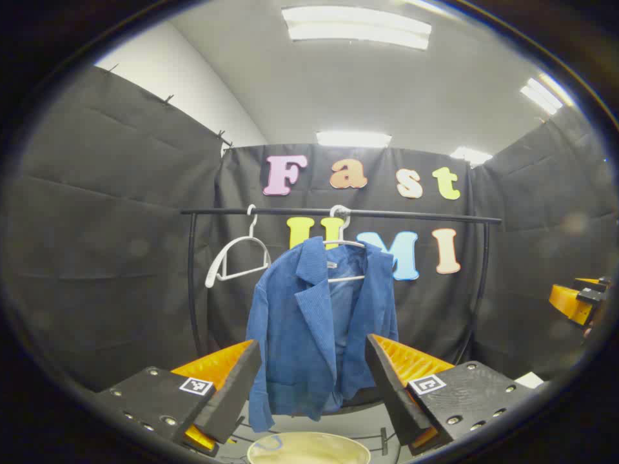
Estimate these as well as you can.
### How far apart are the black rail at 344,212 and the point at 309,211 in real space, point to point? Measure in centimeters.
Approximately 8.7 centimeters.

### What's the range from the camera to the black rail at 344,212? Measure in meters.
Approximately 0.486 meters.

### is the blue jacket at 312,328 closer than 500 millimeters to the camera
Yes.

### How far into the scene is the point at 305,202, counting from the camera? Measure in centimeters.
Approximately 119.0 centimeters.

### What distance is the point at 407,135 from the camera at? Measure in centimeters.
Approximately 259.9 centimeters.

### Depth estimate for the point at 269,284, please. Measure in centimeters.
Approximately 37.3 centimeters.

